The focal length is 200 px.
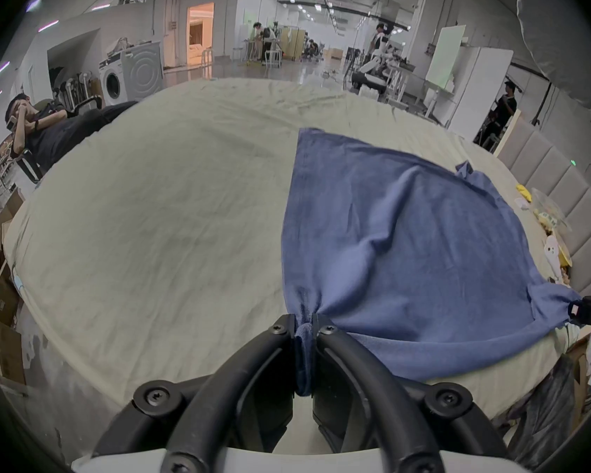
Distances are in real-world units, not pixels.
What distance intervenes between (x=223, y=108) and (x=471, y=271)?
2.249ft

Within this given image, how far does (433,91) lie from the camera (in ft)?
8.841

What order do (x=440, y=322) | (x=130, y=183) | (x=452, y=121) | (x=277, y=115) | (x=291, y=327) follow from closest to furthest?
(x=291, y=327), (x=440, y=322), (x=130, y=183), (x=277, y=115), (x=452, y=121)

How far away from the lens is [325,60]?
460.7cm

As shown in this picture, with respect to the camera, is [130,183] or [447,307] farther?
[130,183]

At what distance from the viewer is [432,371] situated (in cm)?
12.9

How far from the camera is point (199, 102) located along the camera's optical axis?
0.503m

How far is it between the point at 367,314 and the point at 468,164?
576mm

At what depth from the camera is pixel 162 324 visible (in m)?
0.154

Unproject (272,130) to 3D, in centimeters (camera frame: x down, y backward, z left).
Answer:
(-23.0, -39.6, 5.2)

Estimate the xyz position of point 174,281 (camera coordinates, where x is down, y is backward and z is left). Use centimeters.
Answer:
(4.8, -18.2, 12.6)

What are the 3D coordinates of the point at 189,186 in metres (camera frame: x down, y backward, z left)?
(-0.073, -0.266, 0.159)

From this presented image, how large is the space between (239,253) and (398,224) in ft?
0.713

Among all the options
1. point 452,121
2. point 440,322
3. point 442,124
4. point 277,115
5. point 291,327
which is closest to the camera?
point 291,327

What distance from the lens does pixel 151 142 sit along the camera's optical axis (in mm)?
340

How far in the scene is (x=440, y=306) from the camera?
189 millimetres

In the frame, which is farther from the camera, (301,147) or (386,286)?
(301,147)

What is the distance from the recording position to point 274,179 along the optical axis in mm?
293

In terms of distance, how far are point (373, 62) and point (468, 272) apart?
4.230 meters

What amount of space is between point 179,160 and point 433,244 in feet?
1.451

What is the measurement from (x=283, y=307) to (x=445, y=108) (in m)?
4.309

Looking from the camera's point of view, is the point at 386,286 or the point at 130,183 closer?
the point at 386,286

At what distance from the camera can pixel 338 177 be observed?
30.9 centimetres
